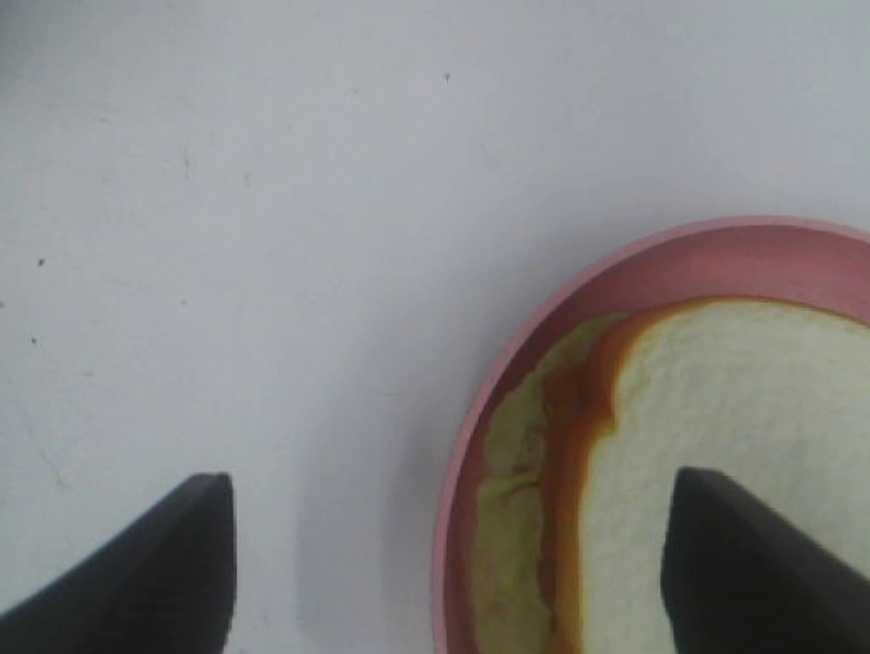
Operator: Please report the distance between the lens and the pink plate @ <723, 244>. Round it.
Robot: Approximately 10 inches.
Operator: gripper to the sandwich @ <753, 448>: go left or go right?
Robot: right
Operator: If the gripper were to line up with the pink plate @ <723, 244>, would it shift left or right?
Robot: Looks like right.
